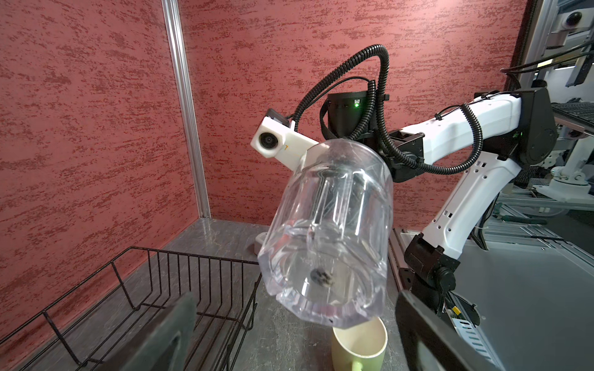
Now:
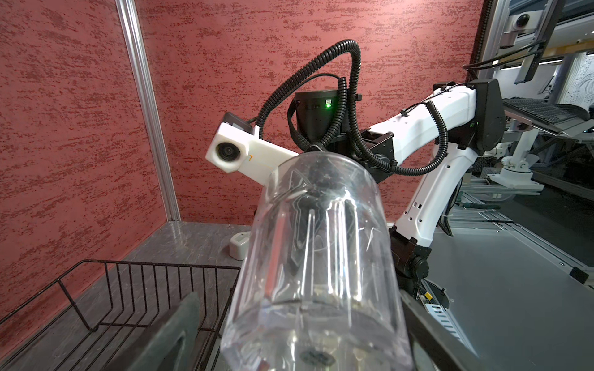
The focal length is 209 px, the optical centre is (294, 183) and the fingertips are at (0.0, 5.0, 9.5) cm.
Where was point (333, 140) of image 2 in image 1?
[360, 137]
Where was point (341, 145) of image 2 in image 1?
[370, 142]
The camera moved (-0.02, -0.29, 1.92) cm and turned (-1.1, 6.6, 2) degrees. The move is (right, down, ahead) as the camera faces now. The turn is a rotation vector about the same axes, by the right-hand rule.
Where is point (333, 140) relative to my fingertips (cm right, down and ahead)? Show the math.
Match in image 1: (360, 137)
Lens distortion: small
With the camera's turn undone = (360, 137) rotated by (1.1, -6.6, -2) degrees = (333, 132)
Parallax in y = 132 − 140 = -8 px, too small to triangulate
Depth ≈ 26.0 cm
Right of the camera ≈ 4.8 cm
Down from the camera ≈ -5.1 cm
Offset = (right, down, depth) − fingertips = (4.8, -5.1, 26.0) − (0.0, 5.0, 9.5) = (4.8, -10.1, 16.5) cm
Would the fingertips close on that exact spot? no
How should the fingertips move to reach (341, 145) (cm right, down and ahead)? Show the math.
Match in image 1: (370, 142)
Lens distortion: small
With the camera's turn undone = (370, 142) rotated by (1.1, -6.6, -2) degrees = (342, 137)
Parallax in y = 137 − 145 = -8 px, too small to triangulate
Depth ≈ 27.7 cm
Right of the camera ≈ 6.2 cm
Down from the camera ≈ -4.8 cm
Offset = (right, down, depth) − fingertips = (6.2, -4.8, 27.7) − (0.0, 5.0, 9.5) = (6.2, -9.8, 18.2) cm
Would the fingertips close on that exact spot? no
